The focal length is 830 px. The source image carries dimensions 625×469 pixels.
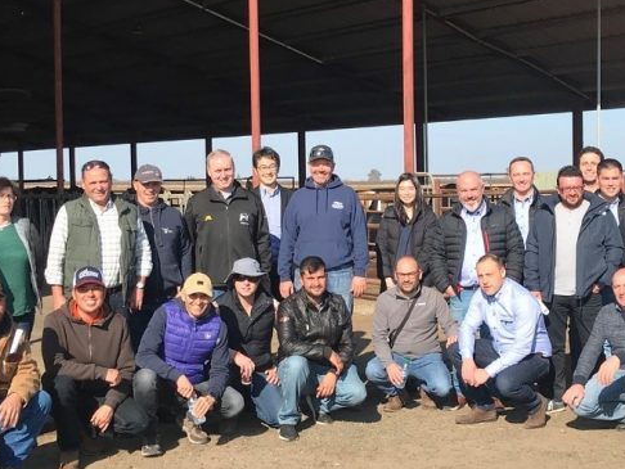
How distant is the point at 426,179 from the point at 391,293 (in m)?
5.18

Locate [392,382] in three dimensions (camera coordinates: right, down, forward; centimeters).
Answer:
(53, 97, 539)

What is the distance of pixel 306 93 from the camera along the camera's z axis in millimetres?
23312

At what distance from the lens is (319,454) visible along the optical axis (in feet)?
15.3

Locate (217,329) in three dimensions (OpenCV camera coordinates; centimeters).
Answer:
(-53, 55, 484)

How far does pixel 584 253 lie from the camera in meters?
5.17

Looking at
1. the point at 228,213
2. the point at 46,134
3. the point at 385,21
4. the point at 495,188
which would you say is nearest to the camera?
the point at 228,213

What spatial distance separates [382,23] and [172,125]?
13.9m

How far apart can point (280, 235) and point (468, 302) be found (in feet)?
4.55

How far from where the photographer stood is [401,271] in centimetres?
533

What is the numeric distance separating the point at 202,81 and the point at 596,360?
2010 cm

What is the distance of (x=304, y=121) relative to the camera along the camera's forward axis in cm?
2681

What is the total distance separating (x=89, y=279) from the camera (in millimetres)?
4549

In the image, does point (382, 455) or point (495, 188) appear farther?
point (495, 188)

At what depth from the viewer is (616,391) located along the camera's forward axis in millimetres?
4786

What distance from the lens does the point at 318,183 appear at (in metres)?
5.64

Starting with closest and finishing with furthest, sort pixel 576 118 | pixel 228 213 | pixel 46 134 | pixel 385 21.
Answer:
1. pixel 228 213
2. pixel 385 21
3. pixel 576 118
4. pixel 46 134

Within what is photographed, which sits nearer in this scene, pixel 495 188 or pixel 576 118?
pixel 495 188

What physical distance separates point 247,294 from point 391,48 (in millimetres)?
14561

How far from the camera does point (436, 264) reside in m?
5.67

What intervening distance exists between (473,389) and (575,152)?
1693cm

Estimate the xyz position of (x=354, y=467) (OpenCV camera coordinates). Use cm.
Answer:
(23, 124, 442)

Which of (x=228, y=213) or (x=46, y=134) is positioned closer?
(x=228, y=213)
